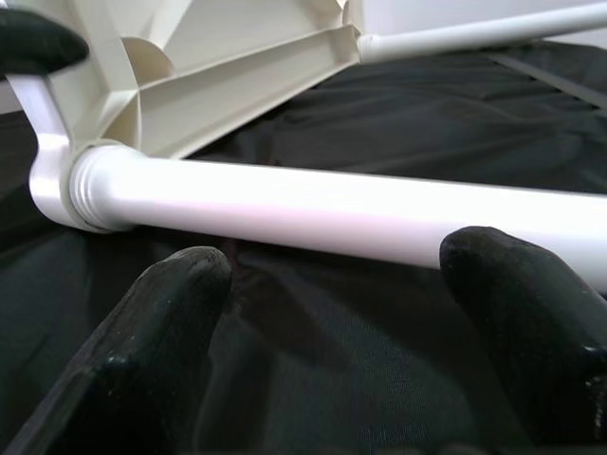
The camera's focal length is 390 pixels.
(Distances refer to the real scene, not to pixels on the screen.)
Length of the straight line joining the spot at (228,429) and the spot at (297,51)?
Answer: 40.2 cm.
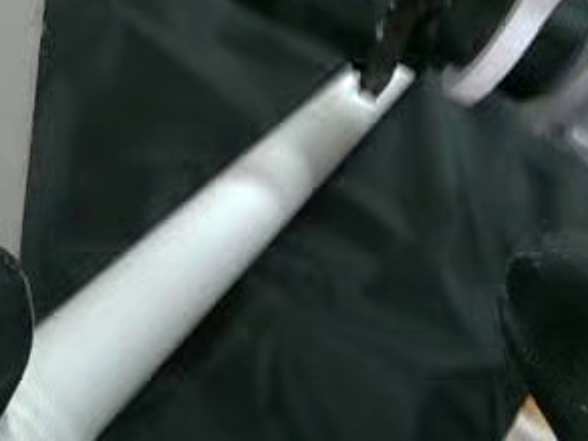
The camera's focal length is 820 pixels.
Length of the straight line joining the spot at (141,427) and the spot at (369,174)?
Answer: 18.6 cm.
